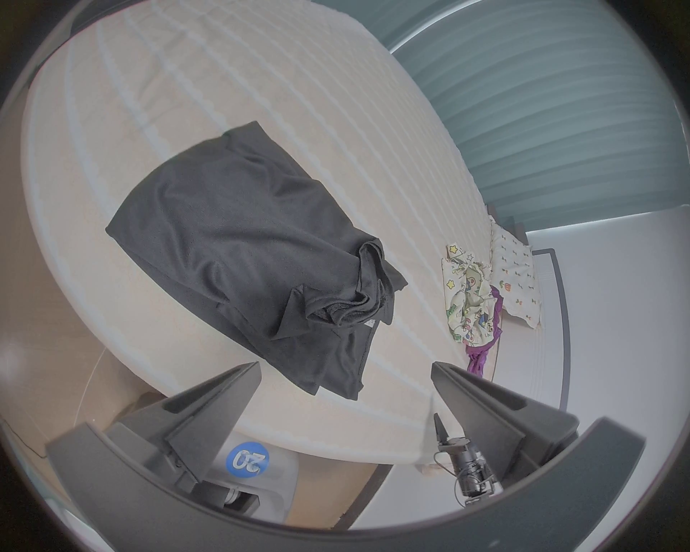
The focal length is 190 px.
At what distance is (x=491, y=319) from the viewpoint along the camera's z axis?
0.44 metres

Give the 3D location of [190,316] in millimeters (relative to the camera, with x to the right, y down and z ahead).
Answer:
(-136, 35, 134)

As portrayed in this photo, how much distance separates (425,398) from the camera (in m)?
0.36

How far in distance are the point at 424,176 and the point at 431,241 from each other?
19.6cm

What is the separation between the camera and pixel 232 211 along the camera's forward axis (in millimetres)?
152

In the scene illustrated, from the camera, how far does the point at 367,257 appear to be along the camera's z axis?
24.4cm

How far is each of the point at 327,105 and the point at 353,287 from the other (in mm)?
331

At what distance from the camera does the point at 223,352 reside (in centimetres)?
14.8

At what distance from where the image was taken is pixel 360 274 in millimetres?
235

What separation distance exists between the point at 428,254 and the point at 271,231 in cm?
35.0

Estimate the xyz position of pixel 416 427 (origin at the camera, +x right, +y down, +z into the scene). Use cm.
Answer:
(16.2, 34.2, 33.2)

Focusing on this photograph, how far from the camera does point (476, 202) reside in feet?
2.94

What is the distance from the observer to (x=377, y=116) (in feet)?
1.18

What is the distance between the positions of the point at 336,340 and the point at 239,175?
21.1 cm

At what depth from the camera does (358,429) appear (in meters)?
0.23

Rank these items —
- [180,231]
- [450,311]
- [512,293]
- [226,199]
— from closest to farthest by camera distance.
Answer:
[180,231] < [226,199] < [450,311] < [512,293]

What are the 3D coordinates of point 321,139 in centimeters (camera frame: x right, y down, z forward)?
(-3.6, -21.2, 24.7)

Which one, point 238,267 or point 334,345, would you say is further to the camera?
point 334,345

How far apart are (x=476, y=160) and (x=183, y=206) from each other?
1.72 metres

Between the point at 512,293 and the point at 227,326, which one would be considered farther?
the point at 512,293

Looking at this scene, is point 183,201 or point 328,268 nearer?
point 183,201

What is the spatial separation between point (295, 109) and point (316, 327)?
0.32 metres

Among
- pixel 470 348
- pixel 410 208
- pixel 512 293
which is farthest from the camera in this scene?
pixel 512 293
